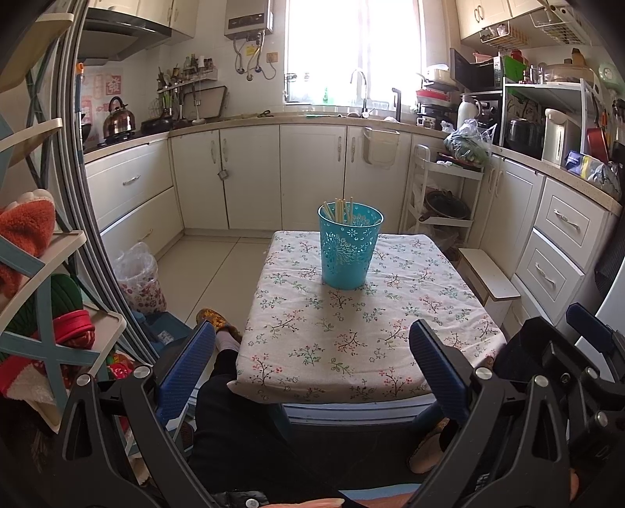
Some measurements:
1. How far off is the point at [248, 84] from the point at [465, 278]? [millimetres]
1984 millimetres
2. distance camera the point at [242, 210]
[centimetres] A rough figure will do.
150 centimetres
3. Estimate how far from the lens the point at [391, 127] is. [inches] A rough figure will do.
45 inches
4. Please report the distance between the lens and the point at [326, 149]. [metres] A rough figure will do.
1.26 metres
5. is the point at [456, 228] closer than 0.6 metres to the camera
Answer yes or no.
No
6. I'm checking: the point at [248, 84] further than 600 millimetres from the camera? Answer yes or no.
Yes
